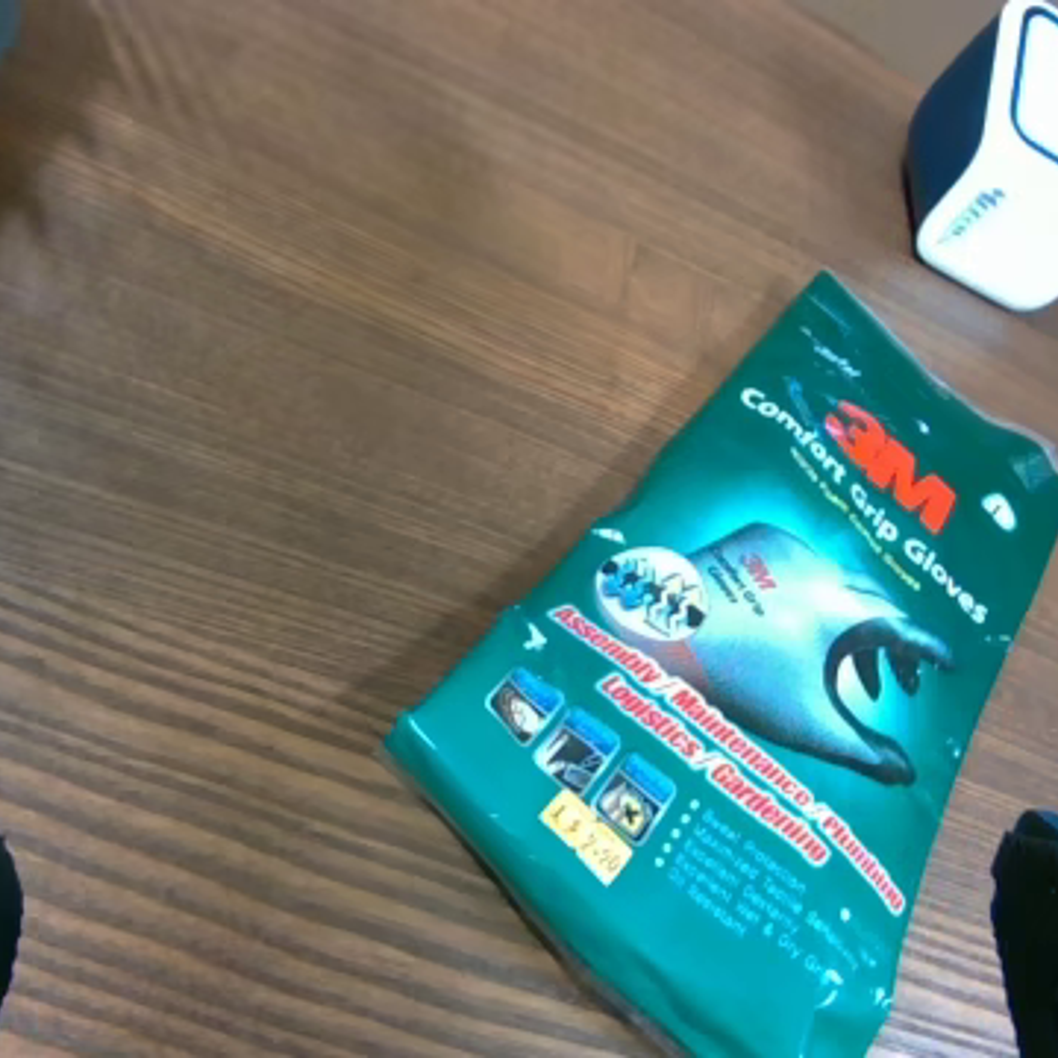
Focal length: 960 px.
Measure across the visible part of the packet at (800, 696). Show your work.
Physical size ≈ 12.8 cm
Opposite edges: (609, 515), (935, 824)
Size in the image = √((935 − 609)² + (824 − 515)²) = 449 px
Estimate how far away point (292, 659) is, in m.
0.237
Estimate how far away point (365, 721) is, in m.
0.238
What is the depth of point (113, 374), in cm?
25.4
